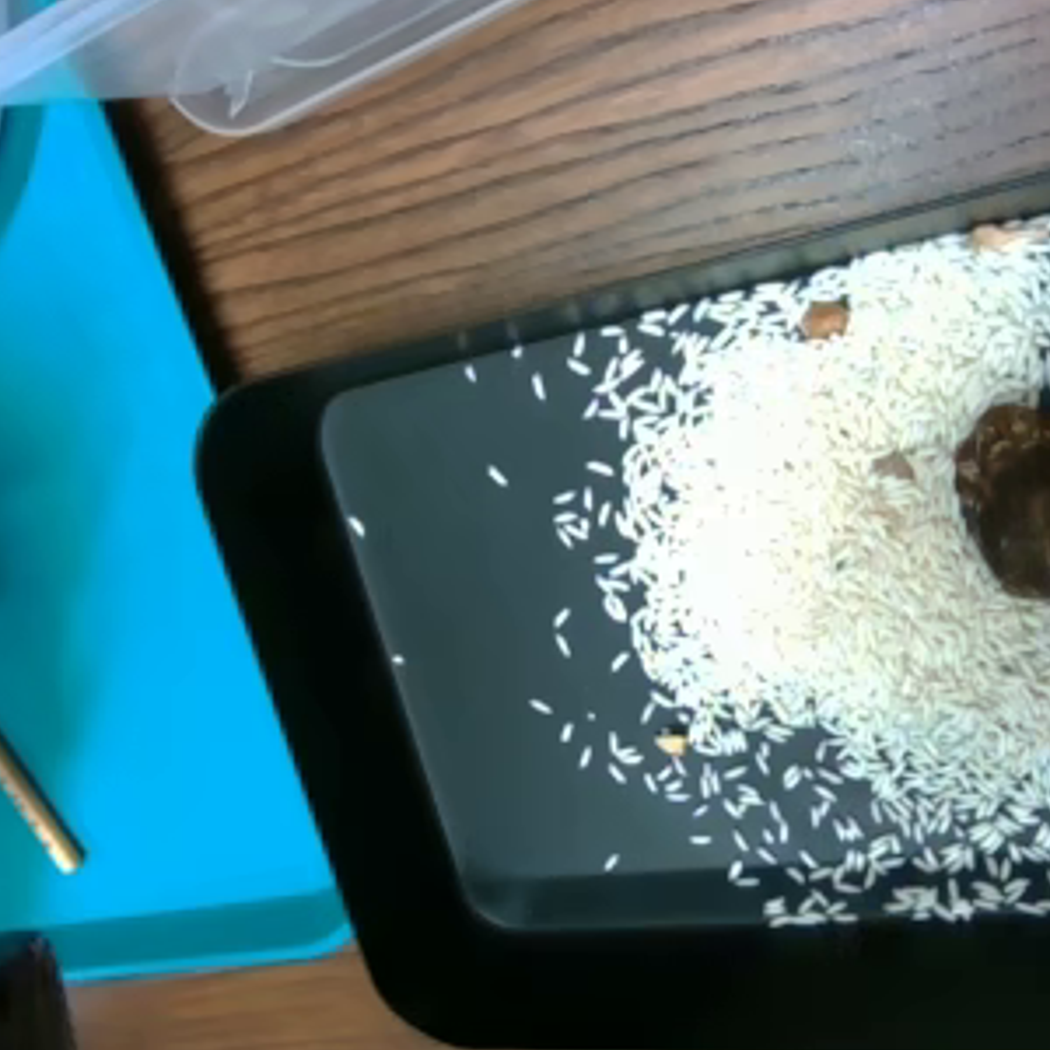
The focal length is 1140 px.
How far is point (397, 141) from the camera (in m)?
0.275
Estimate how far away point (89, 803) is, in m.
0.381
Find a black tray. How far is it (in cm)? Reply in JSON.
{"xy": [530, 953], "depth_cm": 33.3}
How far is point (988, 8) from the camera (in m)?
0.226
